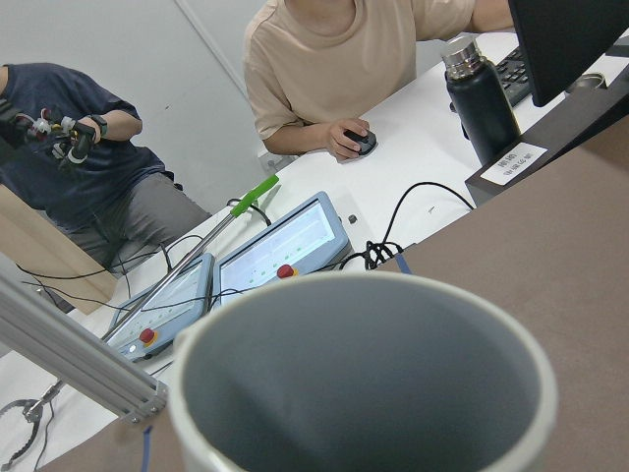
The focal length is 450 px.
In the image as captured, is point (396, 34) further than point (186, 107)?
No

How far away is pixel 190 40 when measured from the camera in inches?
84.56

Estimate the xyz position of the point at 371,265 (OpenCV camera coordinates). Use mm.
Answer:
(80, 45, 656)

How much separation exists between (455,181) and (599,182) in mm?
311

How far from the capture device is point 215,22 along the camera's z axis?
2.129 meters

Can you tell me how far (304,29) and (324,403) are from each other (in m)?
1.083

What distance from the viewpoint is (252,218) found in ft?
3.619

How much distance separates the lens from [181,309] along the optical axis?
936 mm

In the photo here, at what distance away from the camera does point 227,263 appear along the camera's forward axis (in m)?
0.977

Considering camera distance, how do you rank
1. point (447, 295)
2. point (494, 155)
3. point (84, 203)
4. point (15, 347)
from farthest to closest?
1. point (84, 203)
2. point (494, 155)
3. point (15, 347)
4. point (447, 295)

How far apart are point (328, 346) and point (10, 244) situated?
48.96 inches

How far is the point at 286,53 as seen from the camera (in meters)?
1.113

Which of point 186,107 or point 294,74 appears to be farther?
point 186,107

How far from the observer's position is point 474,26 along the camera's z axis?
116.4 cm

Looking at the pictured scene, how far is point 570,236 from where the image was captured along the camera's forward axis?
45.9 centimetres

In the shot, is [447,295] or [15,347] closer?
[447,295]

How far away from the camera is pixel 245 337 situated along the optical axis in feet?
0.450

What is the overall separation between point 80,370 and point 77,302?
0.783 m

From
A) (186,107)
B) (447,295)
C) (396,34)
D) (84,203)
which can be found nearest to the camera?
(447,295)

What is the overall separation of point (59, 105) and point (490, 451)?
154.7 cm

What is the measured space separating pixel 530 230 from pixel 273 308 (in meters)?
0.430

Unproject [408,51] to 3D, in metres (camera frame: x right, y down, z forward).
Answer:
(0.239, -0.473, 1.174)

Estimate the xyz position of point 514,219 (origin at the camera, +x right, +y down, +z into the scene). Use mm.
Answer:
(225, -17, 515)
